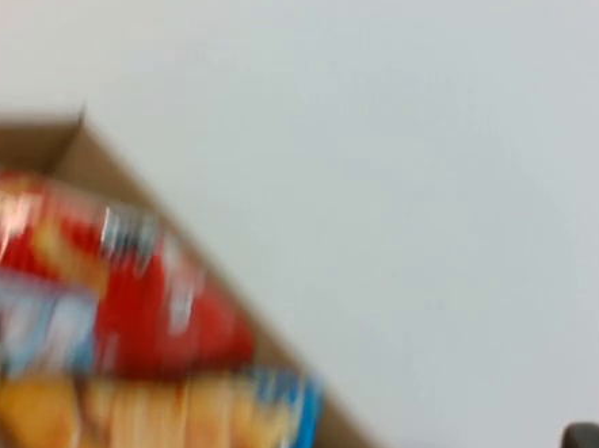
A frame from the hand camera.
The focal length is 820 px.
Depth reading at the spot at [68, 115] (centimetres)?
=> 49.5
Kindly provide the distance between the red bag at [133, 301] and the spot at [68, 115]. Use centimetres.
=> 14.8
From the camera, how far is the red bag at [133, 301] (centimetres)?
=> 40.5
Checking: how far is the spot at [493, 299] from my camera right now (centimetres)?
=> 41.6
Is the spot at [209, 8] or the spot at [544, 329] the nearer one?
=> spot at [544, 329]
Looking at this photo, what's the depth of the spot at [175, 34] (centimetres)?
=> 49.6
